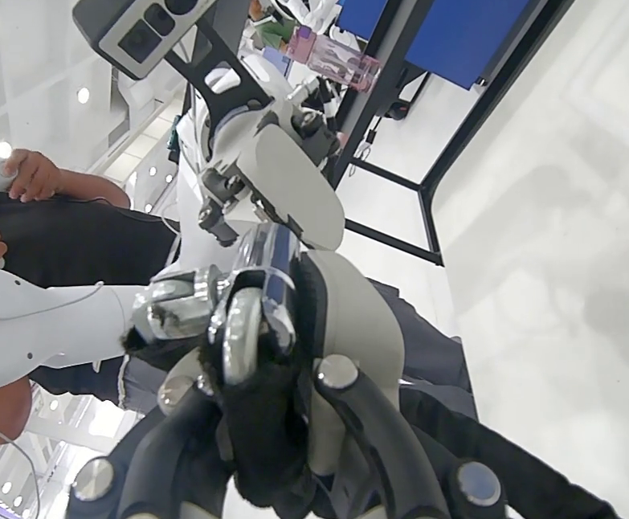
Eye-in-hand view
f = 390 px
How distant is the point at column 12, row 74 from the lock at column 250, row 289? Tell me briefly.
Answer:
Approximately 542.3 cm.
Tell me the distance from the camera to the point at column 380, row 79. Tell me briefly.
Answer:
It's 72.9 cm away.
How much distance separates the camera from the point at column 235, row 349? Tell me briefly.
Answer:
About 7.9 cm from the camera.
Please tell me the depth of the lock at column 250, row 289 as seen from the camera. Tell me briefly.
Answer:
About 9.0 cm from the camera.
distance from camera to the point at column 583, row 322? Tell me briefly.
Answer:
Somewhere near 31.5 cm.
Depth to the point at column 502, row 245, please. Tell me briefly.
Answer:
44.7 cm.
